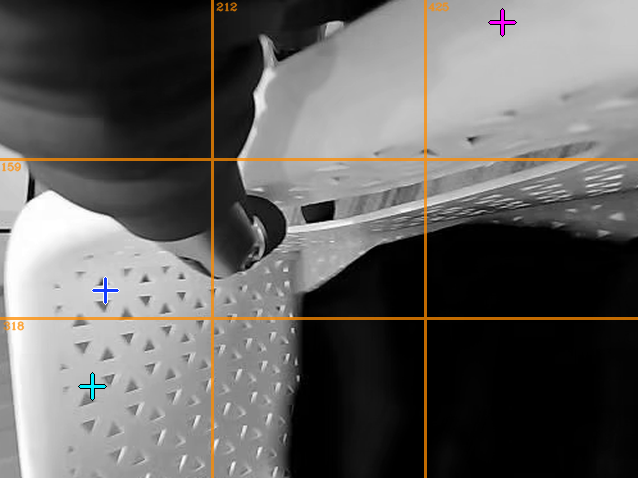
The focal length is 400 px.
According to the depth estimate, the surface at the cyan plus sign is 16.7 cm from the camera.
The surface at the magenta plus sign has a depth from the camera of 6.7 cm.
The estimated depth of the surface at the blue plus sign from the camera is 16.5 cm.
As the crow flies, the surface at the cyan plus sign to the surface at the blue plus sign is 4.0 cm.
